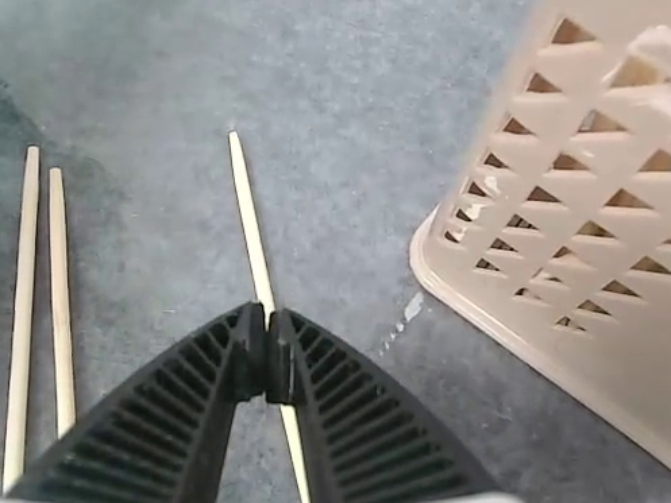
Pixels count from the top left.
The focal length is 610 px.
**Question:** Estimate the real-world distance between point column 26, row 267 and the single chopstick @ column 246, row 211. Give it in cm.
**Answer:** About 8.5 cm, straight-line.

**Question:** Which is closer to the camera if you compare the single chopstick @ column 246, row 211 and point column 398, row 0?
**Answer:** The single chopstick @ column 246, row 211 is in front.

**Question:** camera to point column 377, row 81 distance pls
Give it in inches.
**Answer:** Close to 11.1 in.

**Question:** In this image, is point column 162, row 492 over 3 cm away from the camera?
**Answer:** yes

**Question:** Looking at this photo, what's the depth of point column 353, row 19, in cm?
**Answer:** 29.9 cm.

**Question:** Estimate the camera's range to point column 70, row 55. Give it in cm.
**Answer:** I'd estimate 27.2 cm.

